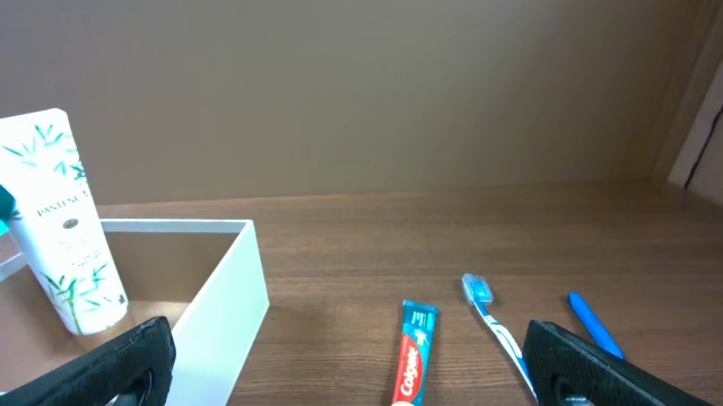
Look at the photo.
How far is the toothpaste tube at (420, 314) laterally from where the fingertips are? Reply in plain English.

It's 5.8 cm to the right.

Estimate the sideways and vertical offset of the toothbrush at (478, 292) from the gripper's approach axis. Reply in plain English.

It's 12.1 cm to the right and 16.8 cm down in the gripper's frame.

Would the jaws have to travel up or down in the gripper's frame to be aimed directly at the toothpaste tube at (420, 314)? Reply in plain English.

The gripper should go down.

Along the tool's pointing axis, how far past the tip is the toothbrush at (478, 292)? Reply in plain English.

23.0 cm ahead.

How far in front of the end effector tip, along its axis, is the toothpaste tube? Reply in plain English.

20.1 cm.

